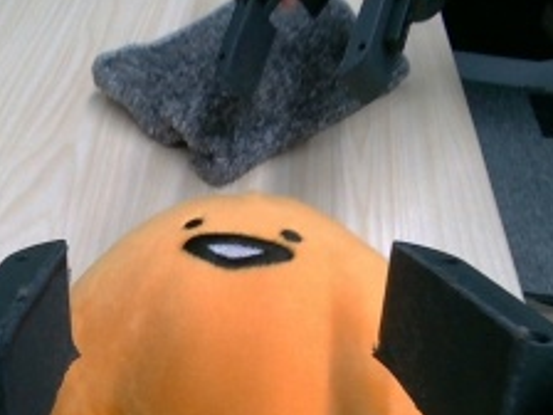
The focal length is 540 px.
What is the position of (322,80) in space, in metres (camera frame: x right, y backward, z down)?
(0.024, -0.321, -0.072)

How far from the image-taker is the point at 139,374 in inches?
4.31

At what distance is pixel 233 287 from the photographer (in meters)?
0.120

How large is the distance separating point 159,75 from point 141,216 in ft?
0.317

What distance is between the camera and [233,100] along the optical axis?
294 mm

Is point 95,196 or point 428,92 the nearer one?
point 95,196

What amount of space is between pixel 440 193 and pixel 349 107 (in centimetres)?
7.4

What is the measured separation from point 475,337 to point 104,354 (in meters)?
0.066

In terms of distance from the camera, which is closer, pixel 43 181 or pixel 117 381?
pixel 117 381

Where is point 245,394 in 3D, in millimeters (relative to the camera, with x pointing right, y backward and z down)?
(-6, -105, 37)

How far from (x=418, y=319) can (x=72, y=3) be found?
1.406 ft

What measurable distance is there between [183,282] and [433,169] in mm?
224

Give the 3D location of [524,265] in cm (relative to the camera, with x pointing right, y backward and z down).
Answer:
(47.5, -114.1, 11.7)

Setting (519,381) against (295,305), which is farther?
(295,305)

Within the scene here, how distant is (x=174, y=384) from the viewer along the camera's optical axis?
0.106 metres

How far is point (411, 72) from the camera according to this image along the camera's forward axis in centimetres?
38.0

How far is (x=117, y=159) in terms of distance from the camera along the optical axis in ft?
0.998

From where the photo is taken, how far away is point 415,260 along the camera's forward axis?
0.095m

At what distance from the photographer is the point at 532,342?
0.237 ft

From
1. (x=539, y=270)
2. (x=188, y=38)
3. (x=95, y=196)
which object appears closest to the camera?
(x=95, y=196)

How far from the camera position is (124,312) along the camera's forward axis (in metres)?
0.117

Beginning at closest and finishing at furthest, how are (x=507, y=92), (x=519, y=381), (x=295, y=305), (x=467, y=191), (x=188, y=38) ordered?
(x=519, y=381) → (x=295, y=305) → (x=467, y=191) → (x=188, y=38) → (x=507, y=92)

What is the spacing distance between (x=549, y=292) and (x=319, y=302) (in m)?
1.111
